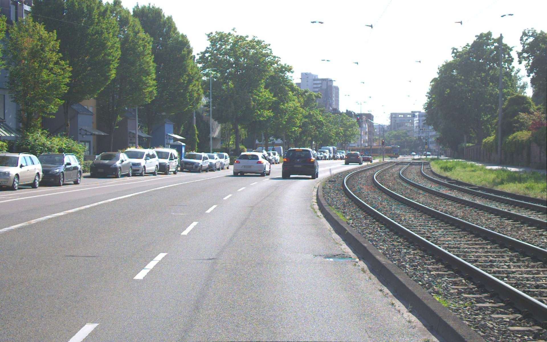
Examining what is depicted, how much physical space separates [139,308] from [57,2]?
54.7m

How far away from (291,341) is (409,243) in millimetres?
8493

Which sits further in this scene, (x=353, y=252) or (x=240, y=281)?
(x=353, y=252)

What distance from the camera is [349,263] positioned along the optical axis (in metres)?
13.4

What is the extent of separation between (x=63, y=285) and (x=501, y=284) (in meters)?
4.85

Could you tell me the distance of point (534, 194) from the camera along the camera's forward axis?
30164mm

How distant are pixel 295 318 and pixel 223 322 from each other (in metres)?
0.71

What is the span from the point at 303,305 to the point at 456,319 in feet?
5.75

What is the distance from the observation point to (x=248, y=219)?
21.0 metres

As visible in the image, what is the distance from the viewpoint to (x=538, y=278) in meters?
12.2

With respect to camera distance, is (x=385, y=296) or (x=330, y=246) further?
(x=330, y=246)

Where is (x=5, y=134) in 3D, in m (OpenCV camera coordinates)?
(-14.02, -1.72, 51.36)

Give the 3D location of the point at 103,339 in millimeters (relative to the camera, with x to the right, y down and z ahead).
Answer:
(-1339, 1360, 7754)

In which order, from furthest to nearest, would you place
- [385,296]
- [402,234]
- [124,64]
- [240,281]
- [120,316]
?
[124,64]
[402,234]
[240,281]
[385,296]
[120,316]

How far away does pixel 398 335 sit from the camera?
8.18 m

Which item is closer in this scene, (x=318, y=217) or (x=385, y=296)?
(x=385, y=296)

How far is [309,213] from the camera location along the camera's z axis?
76.2 feet

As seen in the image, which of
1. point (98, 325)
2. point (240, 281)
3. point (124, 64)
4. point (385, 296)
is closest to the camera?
point (98, 325)

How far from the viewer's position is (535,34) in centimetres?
6888

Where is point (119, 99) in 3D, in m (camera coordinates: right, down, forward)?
(-11.16, -4.95, 71.58)

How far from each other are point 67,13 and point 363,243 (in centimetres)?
4783

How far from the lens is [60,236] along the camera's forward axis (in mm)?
16313

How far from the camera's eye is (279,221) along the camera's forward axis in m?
20.7
